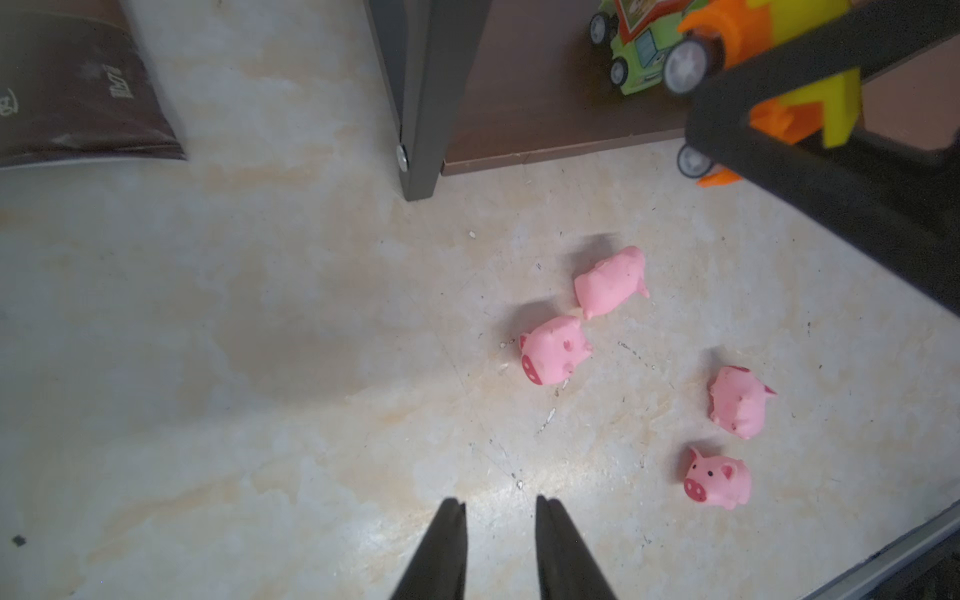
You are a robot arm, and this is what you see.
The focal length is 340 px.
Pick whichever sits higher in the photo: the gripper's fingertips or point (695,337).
Point (695,337) is higher in the photo.
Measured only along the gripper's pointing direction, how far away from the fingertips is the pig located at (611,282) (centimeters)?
11.6 centimeters in the pointing direction.
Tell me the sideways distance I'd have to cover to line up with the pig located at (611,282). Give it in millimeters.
Probably 71 millimeters right.
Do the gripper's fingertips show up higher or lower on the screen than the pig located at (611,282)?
In the picture, the gripper's fingertips appear lower than the pig located at (611,282).
